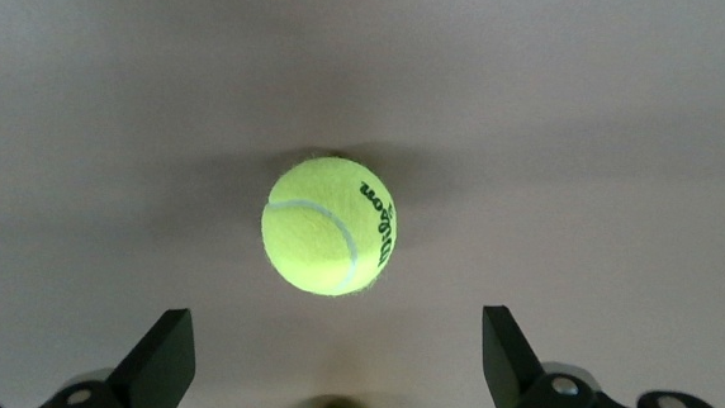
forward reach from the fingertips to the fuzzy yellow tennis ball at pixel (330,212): 6.3 cm
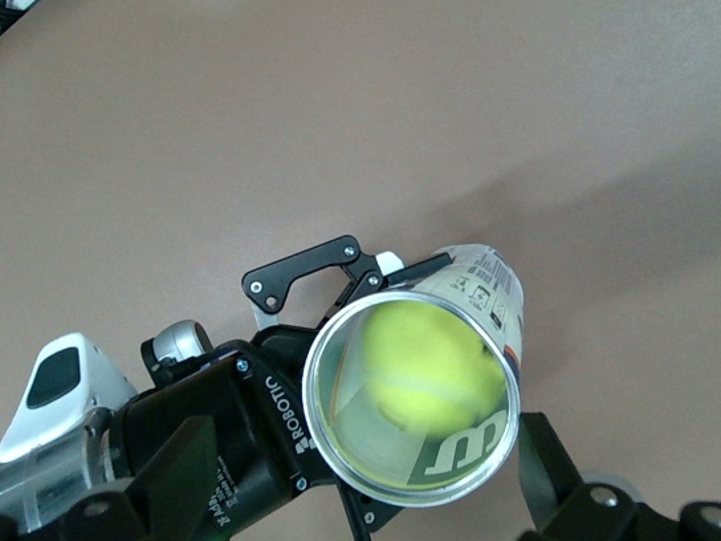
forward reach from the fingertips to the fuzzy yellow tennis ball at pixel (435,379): 3.6 cm
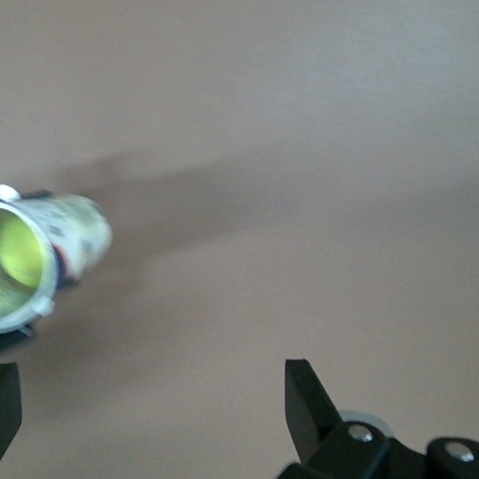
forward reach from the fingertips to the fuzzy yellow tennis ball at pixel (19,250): 14.6 cm
